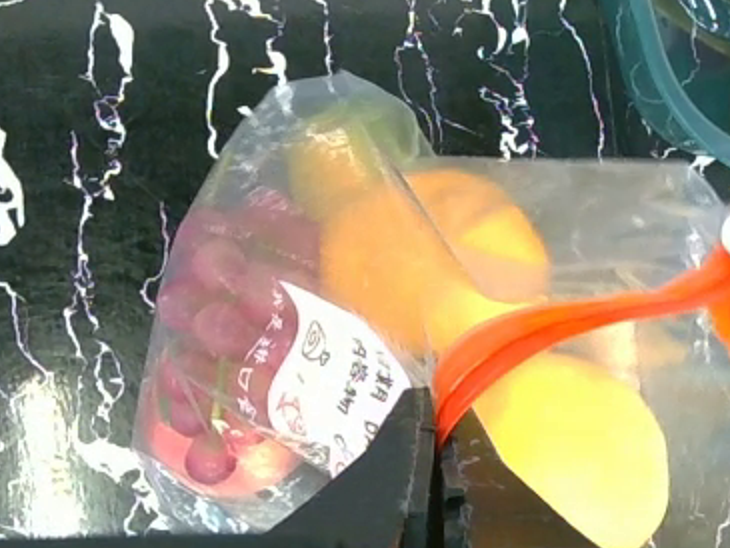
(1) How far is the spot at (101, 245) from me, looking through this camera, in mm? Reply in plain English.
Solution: The spot at (101, 245) sits about 364 millimeters away.
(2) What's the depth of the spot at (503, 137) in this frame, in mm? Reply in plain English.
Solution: I'd estimate 402 millimeters.
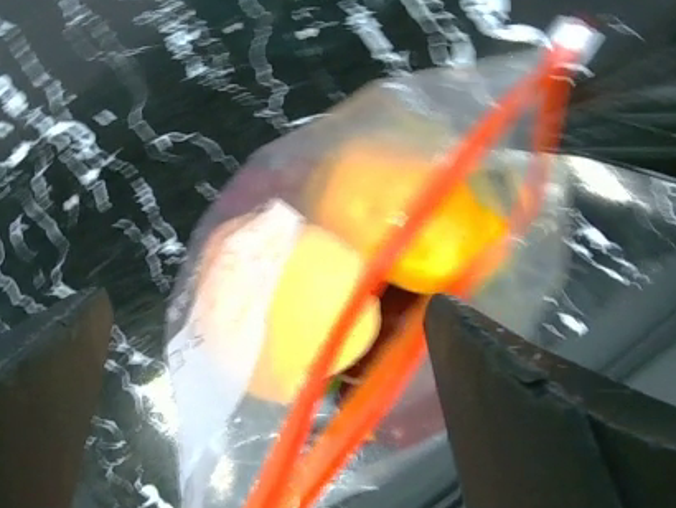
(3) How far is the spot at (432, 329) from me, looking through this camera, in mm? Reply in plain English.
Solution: The spot at (432, 329) sits about 151 millimeters away.
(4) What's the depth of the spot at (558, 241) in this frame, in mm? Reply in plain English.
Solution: I'd estimate 421 millimeters.
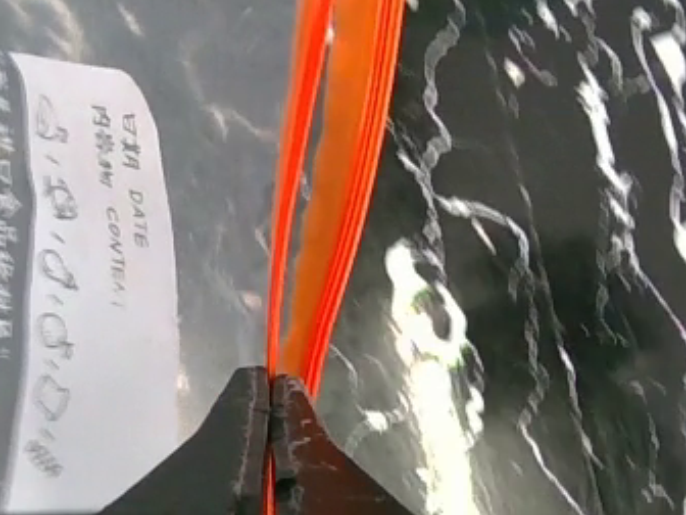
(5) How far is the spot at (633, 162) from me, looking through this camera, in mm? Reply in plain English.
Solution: The spot at (633, 162) sits about 324 millimeters away.
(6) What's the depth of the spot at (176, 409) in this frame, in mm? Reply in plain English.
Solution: I'd estimate 234 millimeters.
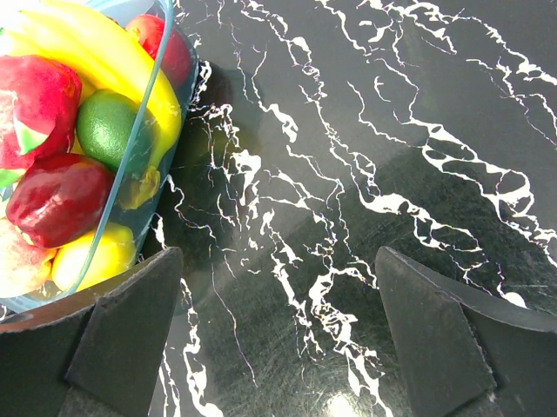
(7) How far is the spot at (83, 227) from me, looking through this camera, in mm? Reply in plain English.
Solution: The spot at (83, 227) sits about 293 millimeters away.
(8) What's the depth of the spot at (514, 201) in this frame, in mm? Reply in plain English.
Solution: I'd estimate 210 millimeters.
